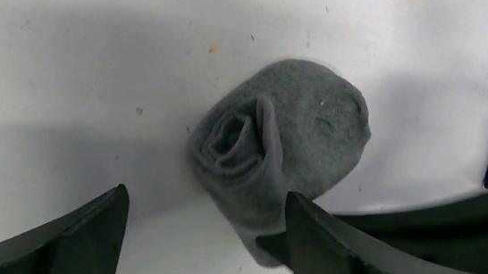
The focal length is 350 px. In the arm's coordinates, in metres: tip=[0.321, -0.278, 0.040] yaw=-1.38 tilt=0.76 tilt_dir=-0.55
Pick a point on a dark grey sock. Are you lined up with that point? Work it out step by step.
Dark grey sock: at (290, 130)
Where the gripper would land if it went straight down: (177, 174)
Gap right in the image ≈ 0.050 m
Gap up in the image ≈ 0.021 m
Image right, in the arm's axes = (cos(yaw), sin(yaw)) = (cos(-1.38), sin(-1.38)) = (0.190, -0.982)
Image up, in the arm's axes = (-sin(yaw), cos(yaw)) = (0.982, 0.190)
Move = gap right · image right + gap up · image up = 0.050 · (0.190, -0.982) + 0.021 · (0.982, 0.190) = (0.030, -0.045) m
Goal = tip + move = (0.321, -0.278) + (0.030, -0.045) = (0.351, -0.323) m
Length of the move = √(0.030² + (-0.045)²) = 0.054 m
Lined up (within 0.02 m)? 0.054 ≥ 0.02, so no
